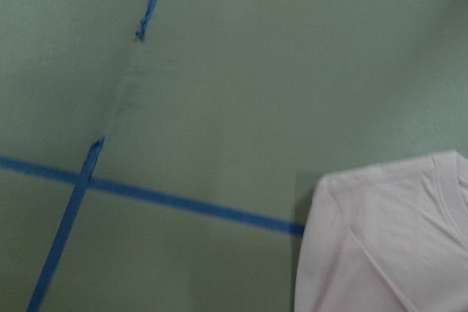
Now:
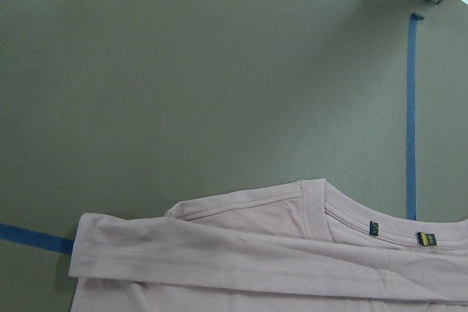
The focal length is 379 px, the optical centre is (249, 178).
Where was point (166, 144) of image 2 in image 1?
[306, 128]
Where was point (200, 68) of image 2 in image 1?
[329, 56]
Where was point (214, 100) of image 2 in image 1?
[344, 85]
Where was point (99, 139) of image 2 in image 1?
[250, 127]
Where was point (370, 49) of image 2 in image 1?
out of view
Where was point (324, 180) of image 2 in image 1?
[455, 153]
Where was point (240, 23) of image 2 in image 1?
[361, 9]
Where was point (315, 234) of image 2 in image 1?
[450, 205]
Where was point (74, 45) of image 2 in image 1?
[220, 46]
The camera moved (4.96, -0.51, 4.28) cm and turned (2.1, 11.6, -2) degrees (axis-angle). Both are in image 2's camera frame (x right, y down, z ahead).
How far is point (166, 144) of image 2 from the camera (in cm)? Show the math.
Same point in image 1: (306, 128)
Lens distortion: small
Corrected for the turn = (306, 128) rotated by (-2.1, -11.6, 2) degrees = (230, 143)
Disparity in x = 230 - 166 = 64 px
Pixels from centre = 230 - 249 = -19 px
Depth = (focal length × move right - pixels from centre × move ahead) / disparity = (379 × 4.96 - (-19) × 4.28) / 64 = (1879.84 - (-81.32)) / 64 = 1961.16 / 64 = 30.6 cm
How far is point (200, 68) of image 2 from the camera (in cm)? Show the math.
Same point in image 1: (329, 56)
Lens distortion: small
Corrected for the turn = (329, 56) rotated by (-2.1, -11.6, 2) degrees = (254, 75)
Disparity in x = 254 - 200 = 54 px
Pixels from centre = 254 - 249 = 5 px
Depth = (focal length × move right - pixels from centre × move ahead) / disparity = (379 × 4.96 - 5 × 4.28) / 54 = (1879.84 - 21.4) / 54 = 1858.44 / 54 = 34.4 cm
